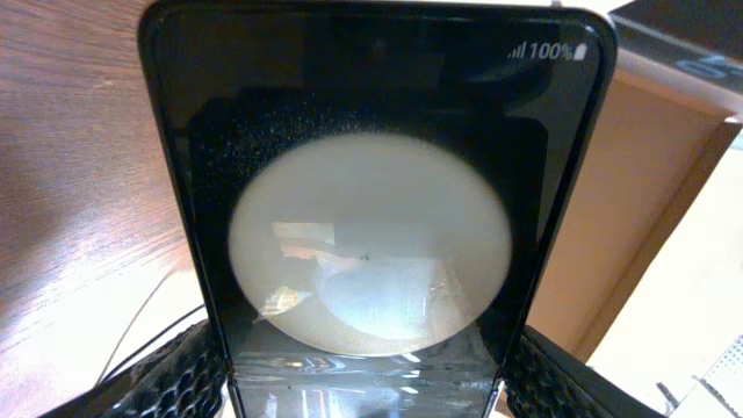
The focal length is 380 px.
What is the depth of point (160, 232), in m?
0.347
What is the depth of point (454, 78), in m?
0.060
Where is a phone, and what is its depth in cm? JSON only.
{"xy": [375, 125], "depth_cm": 6.4}
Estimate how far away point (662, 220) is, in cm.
82.4
